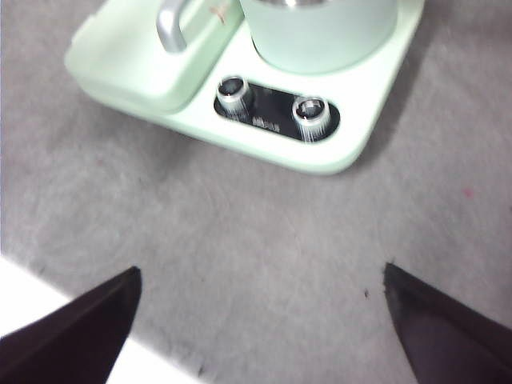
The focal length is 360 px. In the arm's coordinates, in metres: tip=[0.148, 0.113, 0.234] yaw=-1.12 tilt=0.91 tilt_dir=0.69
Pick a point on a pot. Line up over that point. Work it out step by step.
Pot: pixel (320, 36)
Spot straight below the gripper: (333, 345)
Offset right in the image ~ 0.021 m (measured parallel to the ground, though from here the point appears left of the landing spot)
Offset up in the image ~ 0.238 m
Image right, in the arm's axes = (cos(yaw), sin(yaw)) = (cos(-1.12), sin(-1.12)) = (0.436, -0.900)
Image up, in the arm's axes = (-sin(yaw), cos(yaw)) = (0.900, 0.436)
Move = offset right * image right + offset up * image up = 0.021 * (0.436, -0.900) + 0.238 * (0.900, 0.436) = (0.223, 0.085) m
New position = tip + move = (0.148, 0.113) + (0.223, 0.085) = (0.371, 0.198) m
Distance to move = sqrt(0.223**2 + 0.085**2) = 0.239 m
Lined up before moving (within 0.02 m)? 0.239 >= 0.02, so no
